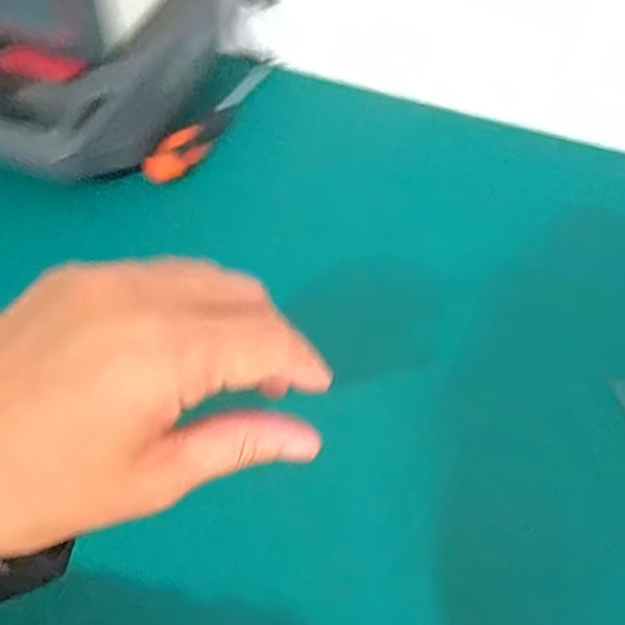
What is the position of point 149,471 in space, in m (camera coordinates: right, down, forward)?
(-0.047, 0.046, 0.160)

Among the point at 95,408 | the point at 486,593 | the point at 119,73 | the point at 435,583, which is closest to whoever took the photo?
the point at 95,408

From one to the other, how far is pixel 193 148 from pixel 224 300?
1.075ft

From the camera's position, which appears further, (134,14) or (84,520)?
(134,14)

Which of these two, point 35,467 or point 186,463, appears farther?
point 186,463

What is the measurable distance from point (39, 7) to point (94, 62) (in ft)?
0.146

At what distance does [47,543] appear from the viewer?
0.148 m

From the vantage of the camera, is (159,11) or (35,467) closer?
(35,467)

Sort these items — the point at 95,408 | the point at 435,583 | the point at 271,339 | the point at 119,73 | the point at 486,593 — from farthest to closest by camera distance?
the point at 486,593 > the point at 435,583 > the point at 119,73 > the point at 271,339 > the point at 95,408

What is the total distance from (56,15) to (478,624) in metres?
0.813

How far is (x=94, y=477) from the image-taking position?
14.4cm

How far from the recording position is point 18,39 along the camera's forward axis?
41.2 cm

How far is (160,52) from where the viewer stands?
434 millimetres

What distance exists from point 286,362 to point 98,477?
62mm

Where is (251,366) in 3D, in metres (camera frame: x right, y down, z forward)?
(-0.017, 0.016, 0.161)

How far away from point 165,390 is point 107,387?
1.4 cm

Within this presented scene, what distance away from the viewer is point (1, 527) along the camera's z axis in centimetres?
13.8

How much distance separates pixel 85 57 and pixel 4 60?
0.205 ft

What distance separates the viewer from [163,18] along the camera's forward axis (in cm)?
43.8

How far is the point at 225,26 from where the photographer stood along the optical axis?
549mm

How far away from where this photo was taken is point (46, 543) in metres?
0.148

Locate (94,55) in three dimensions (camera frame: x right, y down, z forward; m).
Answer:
(-0.152, -0.177, 0.409)

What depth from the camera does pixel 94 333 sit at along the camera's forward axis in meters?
0.138
